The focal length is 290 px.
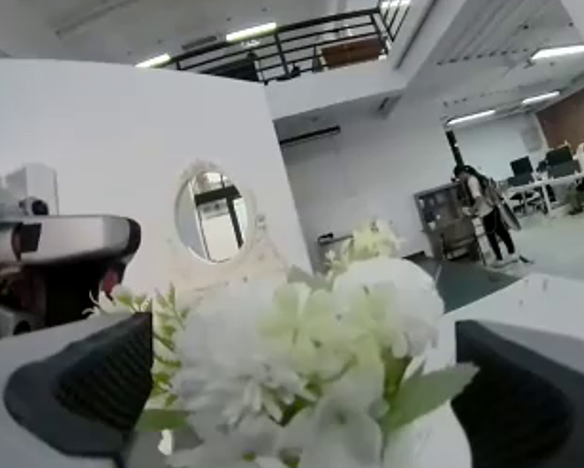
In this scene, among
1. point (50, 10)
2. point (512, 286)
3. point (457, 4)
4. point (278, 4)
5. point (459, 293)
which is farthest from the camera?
point (278, 4)

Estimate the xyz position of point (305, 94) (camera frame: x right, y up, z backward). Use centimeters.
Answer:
(16.3, 168.4, -321.8)

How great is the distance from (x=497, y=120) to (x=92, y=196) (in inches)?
303.16

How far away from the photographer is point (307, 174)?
4497mm

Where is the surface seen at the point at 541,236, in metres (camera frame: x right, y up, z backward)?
(4.258, -0.206, -4.095)

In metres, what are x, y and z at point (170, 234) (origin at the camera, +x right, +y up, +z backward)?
(-0.806, -0.021, -1.849)

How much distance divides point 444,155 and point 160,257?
181.44 inches

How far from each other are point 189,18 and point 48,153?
17.645 ft

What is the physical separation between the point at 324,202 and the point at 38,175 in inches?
144.94

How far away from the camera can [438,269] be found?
378.0 cm

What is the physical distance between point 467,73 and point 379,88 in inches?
67.94

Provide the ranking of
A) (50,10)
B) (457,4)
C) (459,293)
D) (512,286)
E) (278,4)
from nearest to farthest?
1. (512,286)
2. (457,4)
3. (459,293)
4. (50,10)
5. (278,4)

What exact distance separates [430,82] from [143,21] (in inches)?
238.31

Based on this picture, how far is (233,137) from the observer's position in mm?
1852

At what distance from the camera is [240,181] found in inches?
73.26

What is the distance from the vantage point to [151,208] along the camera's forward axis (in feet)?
6.119

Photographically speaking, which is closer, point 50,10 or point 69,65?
point 69,65

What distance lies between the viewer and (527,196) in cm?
583.5

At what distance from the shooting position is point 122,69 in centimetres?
183.1

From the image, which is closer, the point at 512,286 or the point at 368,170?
the point at 512,286

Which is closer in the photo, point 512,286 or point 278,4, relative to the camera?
point 512,286

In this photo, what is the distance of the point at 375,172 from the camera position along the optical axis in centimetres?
448.9

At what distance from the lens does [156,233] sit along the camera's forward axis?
1869 millimetres
